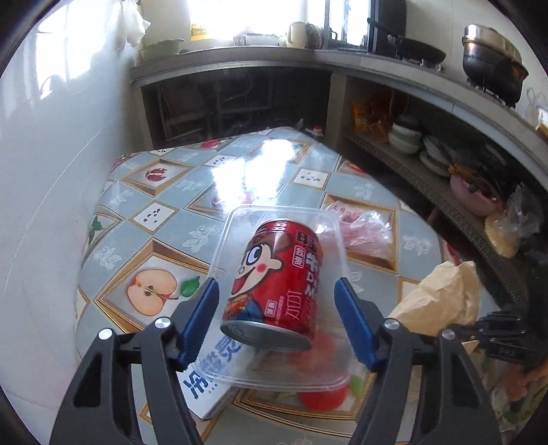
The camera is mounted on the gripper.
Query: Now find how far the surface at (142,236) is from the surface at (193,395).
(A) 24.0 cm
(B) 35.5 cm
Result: (A) 24.0 cm
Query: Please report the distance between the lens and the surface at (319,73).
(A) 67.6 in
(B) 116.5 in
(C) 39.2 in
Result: (C) 39.2 in
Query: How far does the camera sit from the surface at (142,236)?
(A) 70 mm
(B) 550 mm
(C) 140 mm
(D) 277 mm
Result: (D) 277 mm
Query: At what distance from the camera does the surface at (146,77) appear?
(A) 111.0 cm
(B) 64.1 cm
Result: (B) 64.1 cm
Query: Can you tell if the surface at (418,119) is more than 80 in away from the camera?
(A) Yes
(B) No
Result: (B) No
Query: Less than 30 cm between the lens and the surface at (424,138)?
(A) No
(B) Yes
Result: (A) No
